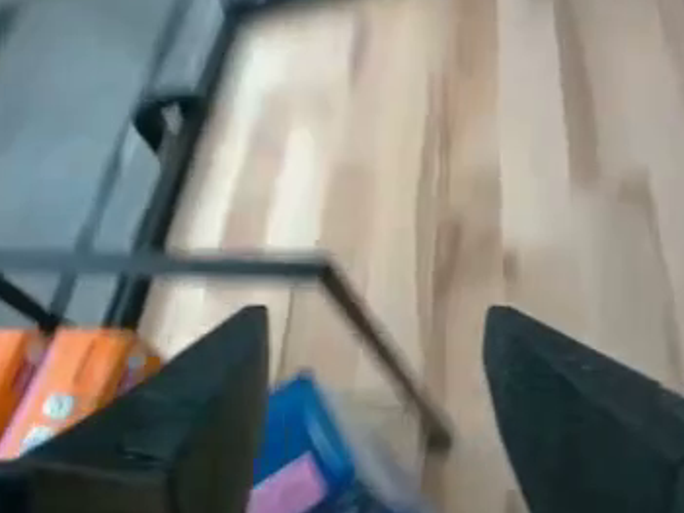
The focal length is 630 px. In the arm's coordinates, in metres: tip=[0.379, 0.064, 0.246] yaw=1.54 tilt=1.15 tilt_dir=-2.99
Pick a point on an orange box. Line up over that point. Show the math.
Orange box: pixel (102, 361)
Spot straight below the gripper: below the image
Offset right in the image ≈ -0.134 m
Offset up in the image ≈ 0.068 m
Image right, in the arm's axes = (cos(yaw), sin(yaw)) = (cos(1.54), sin(1.54)) = (0.031, 1.000)
Image up, in the arm's axes = (-sin(yaw), cos(yaw)) = (-1.000, 0.031)
Move = offset right · image right + offset up · image up = -0.134 · (0.031, 1.000) + 0.068 · (-1.000, 0.031) = (-0.072, -0.132) m
Goal = tip + move = (0.379, 0.064) + (-0.072, -0.132) = (0.307, -0.068) m
Length of the move = √((-0.072)² + (-0.132)²) = 0.150 m
Lined up before moving (within 0.02 m)? 0.150 ≥ 0.02, so no
